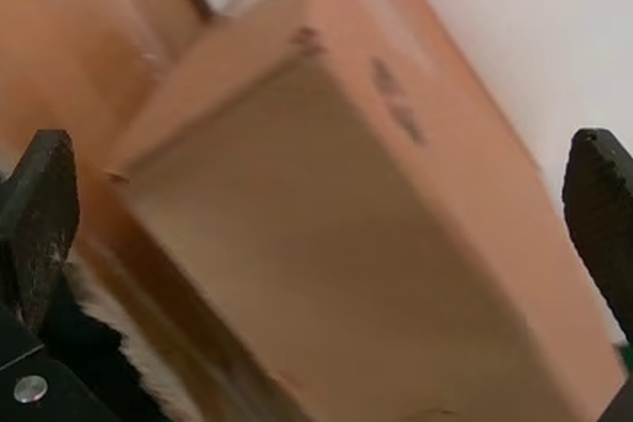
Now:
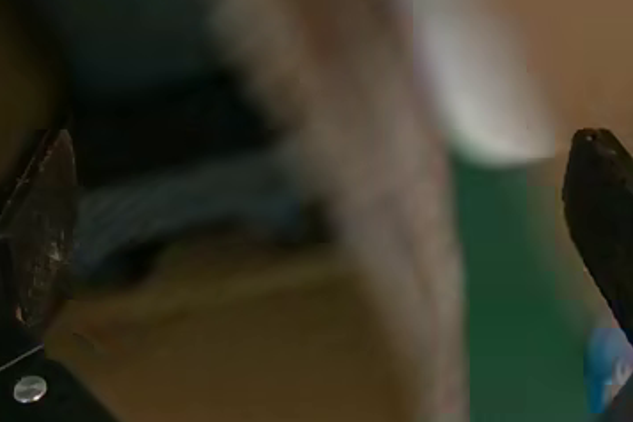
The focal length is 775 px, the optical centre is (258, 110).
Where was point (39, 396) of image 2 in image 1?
on the gripper
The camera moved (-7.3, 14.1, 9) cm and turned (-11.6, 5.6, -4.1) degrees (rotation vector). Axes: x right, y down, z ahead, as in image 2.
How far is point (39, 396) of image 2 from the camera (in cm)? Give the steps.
In image 1: it moves with the camera, so can't triangulate
Depth by eye ≈ 8.6 cm
